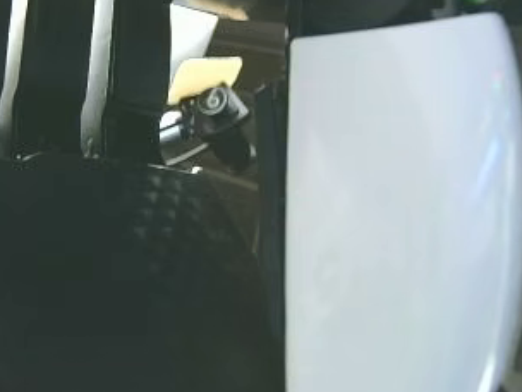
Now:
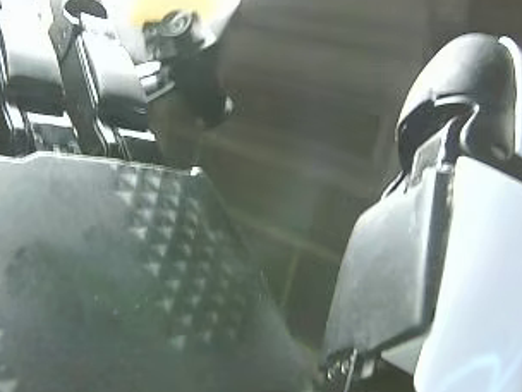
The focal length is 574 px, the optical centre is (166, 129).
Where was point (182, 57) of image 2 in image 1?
[219, 132]
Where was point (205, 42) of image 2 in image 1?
[239, 113]
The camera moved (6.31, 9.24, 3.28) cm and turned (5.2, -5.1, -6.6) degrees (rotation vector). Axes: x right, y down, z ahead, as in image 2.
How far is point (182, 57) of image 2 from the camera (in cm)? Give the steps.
Match in image 1: (219, 132)
Lens distortion: small
With the camera's turn undone = (219, 132) rotated by (-5.2, 5.1, 6.6) degrees = (268, 194)
Parallax in y = 194 - 57 = 137 px
Pixels from centre = 194 - 129 = 65 px
Depth = (focal length * move down - pixels from centre * move ahead) / parallax = (574 * 9.24 - 65 * 3.28) / 137 = (5303.76 - 213.2) / 137 = 5090.56 / 137 = 37.2 cm
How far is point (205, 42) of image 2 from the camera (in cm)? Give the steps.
Match in image 1: (239, 113)
Lens distortion: small
With the camera's turn undone = (239, 113) rotated by (-5.2, 5.1, 6.6) degrees = (290, 177)
Parallax in y = 177 - 42 = 135 px
Pixels from centre = 177 - 129 = 48 px
Depth = (focal length * move down - pixels from centre * move ahead) / parallax = (574 * 9.24 - 48 * 3.28) / 135 = (5303.76 - 157.44) / 135 = 5146.32 / 135 = 38.1 cm
